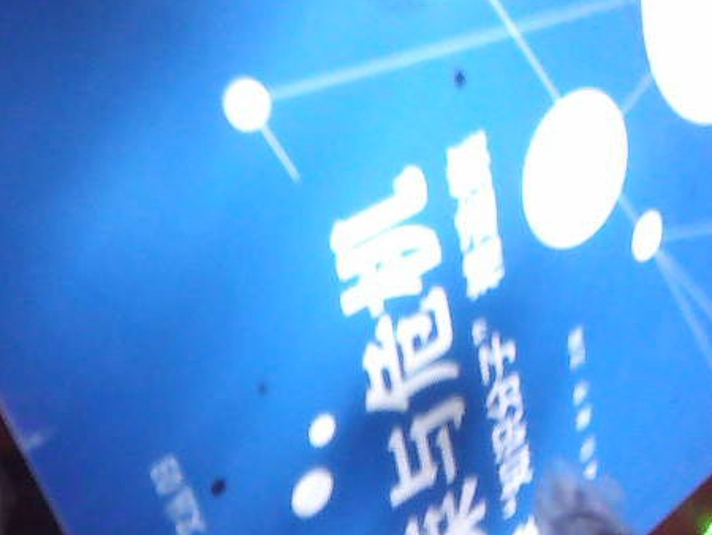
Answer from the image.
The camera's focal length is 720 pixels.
How do I get my jaws over to the cover at pixel 298,193? Need all three directions. Give it in centimetres.
Answer:
0.4cm to the right, then 3.6cm up, then 1.8cm forward.
